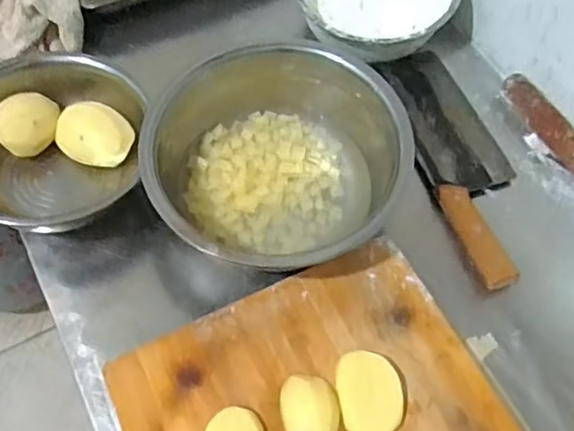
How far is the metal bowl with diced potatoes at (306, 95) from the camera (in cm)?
63.9
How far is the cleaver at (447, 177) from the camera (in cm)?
68.2
